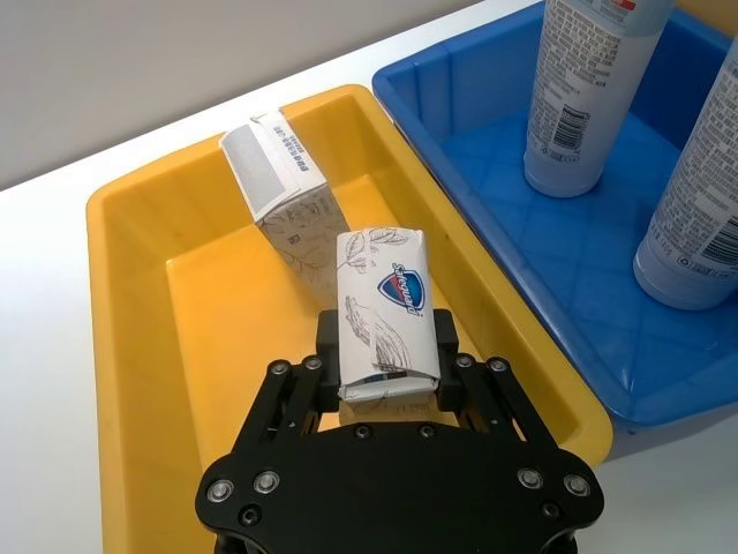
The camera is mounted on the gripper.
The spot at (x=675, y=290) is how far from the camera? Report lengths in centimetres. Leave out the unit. 22.3
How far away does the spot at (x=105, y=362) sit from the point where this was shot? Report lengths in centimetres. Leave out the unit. 20.0
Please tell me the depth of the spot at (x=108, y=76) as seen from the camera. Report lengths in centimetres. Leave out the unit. 34.8
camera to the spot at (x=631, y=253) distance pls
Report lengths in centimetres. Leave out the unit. 25.8
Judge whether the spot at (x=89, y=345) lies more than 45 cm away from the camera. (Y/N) N
